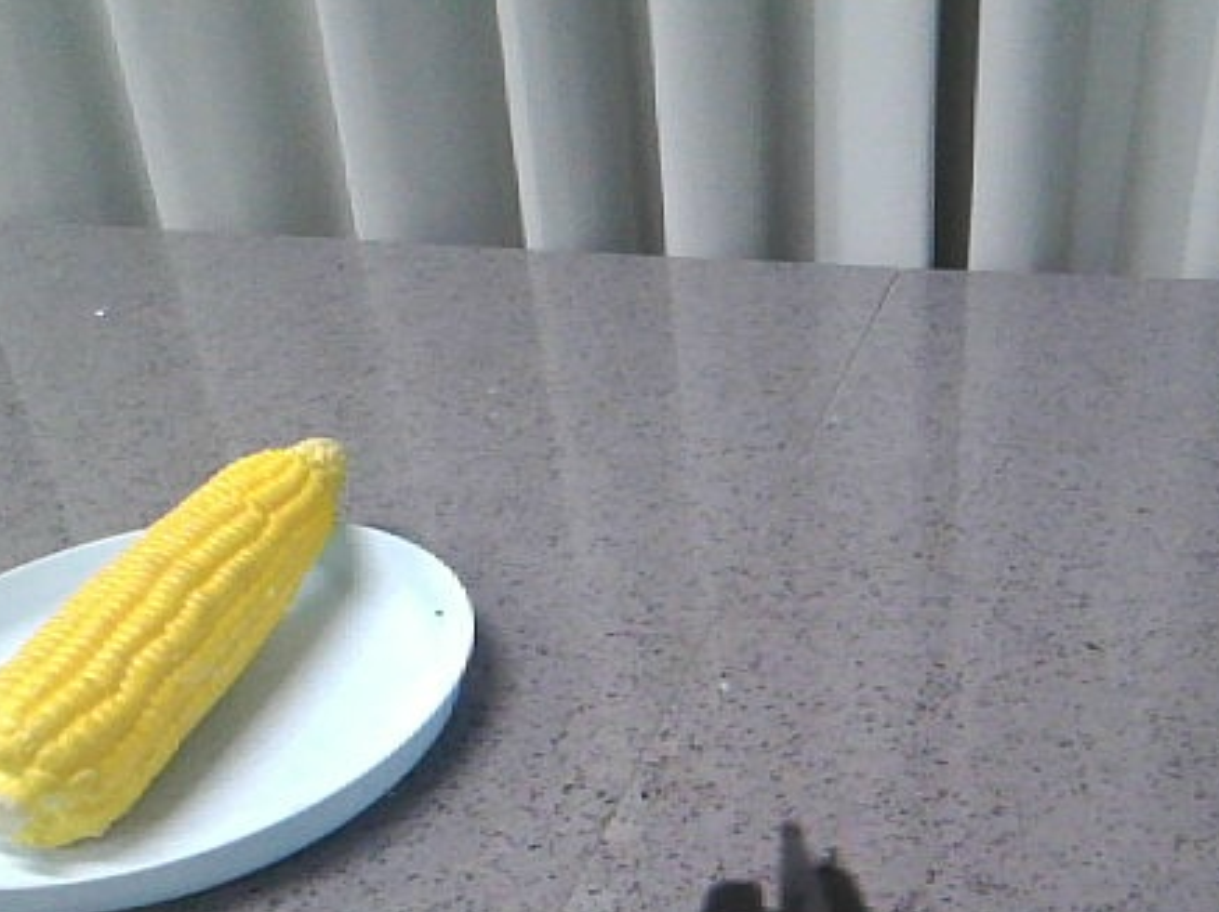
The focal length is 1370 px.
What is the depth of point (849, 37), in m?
0.712
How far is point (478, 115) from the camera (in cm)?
80.1
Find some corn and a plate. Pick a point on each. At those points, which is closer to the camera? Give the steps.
Corn: at (79, 720), depth ≈ 35.1 cm
Plate: at (338, 707), depth ≈ 41.6 cm
Comparison: 35.1 < 41.6
Answer: corn
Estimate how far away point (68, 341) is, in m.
0.700
